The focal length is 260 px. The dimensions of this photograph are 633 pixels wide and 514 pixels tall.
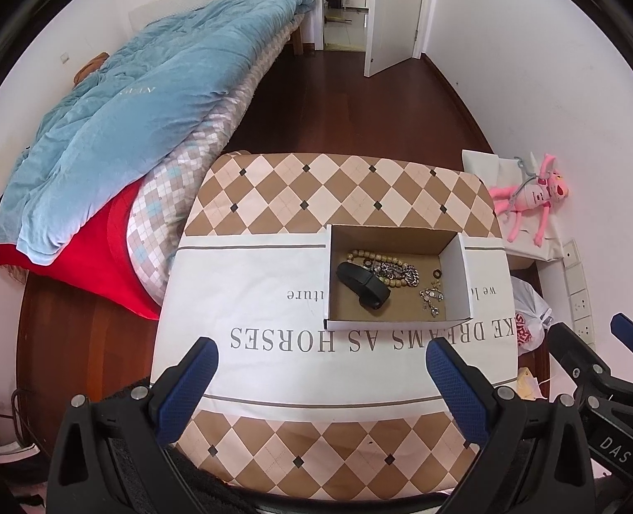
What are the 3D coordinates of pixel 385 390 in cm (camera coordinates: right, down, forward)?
(9.0, 17.4, 29.1)

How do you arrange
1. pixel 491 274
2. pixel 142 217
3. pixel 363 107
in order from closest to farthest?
pixel 491 274 → pixel 142 217 → pixel 363 107

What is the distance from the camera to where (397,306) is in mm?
337

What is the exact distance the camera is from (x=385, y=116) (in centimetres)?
121.4

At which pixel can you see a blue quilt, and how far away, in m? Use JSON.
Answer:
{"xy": [132, 107], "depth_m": 0.341}

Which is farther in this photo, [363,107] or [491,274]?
[363,107]

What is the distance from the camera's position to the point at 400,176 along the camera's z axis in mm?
434

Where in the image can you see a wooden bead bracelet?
(367,256)

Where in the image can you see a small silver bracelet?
[433, 300]

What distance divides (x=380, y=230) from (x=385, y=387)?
0.205 metres

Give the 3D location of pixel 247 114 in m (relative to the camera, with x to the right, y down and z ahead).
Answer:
(-0.397, -0.816, 1.252)

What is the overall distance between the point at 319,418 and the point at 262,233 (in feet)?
0.930

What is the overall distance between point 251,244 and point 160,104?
14.20 inches

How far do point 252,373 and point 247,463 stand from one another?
0.443ft

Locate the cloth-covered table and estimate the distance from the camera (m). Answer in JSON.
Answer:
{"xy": [276, 368], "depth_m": 0.308}

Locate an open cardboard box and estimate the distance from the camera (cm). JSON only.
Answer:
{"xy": [455, 265], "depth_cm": 31.0}

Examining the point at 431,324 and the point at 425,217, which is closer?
the point at 431,324

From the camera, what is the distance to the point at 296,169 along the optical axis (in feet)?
1.471

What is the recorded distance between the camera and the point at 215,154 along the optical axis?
1.749ft

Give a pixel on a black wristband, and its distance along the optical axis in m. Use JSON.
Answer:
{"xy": [362, 283], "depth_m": 0.303}

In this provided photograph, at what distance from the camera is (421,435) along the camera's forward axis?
258 mm

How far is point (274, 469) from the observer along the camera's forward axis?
24.6 centimetres

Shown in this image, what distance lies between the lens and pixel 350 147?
1102 millimetres
